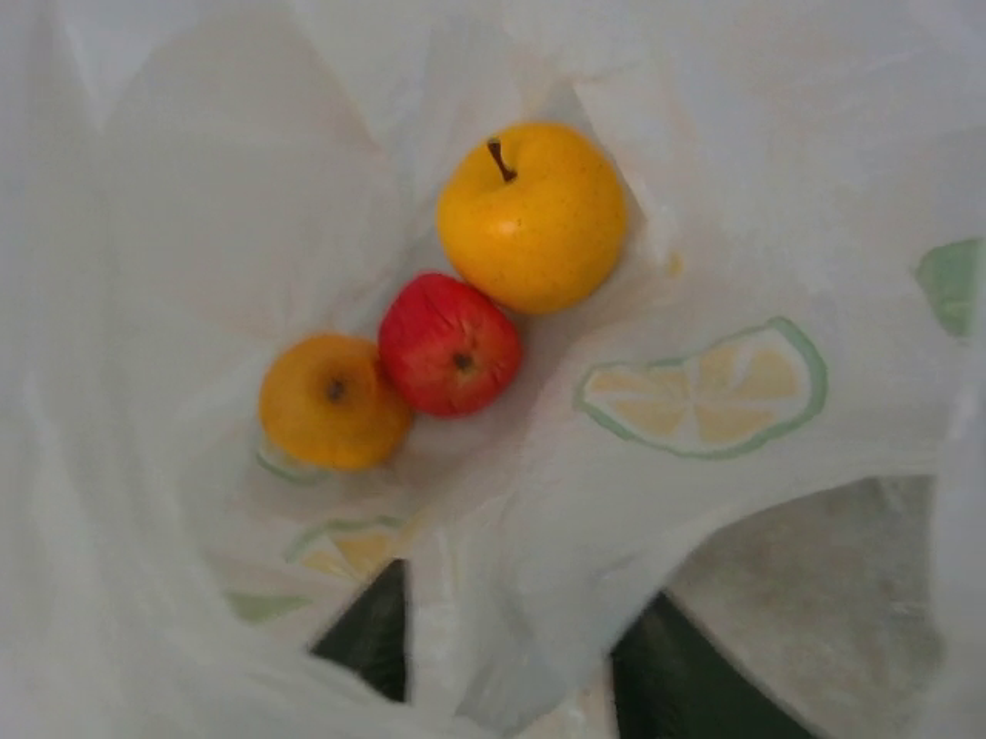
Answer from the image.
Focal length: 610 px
(1) If you spun the picture half a turn, which of the yellow apple-shaped fruit near (532,216) or the red apple near (449,344) would sit higher in the frame?
Solution: the red apple
(2) Would a left-to-right scan of this photo reach the yellow apple-shaped fruit near (532,216) before the small orange near (328,401)?
Solution: no
(3) Knock the yellow apple-shaped fruit near (532,216) into the small orange near (328,401): which way does the small orange near (328,401) go on camera, left or right?
Solution: left
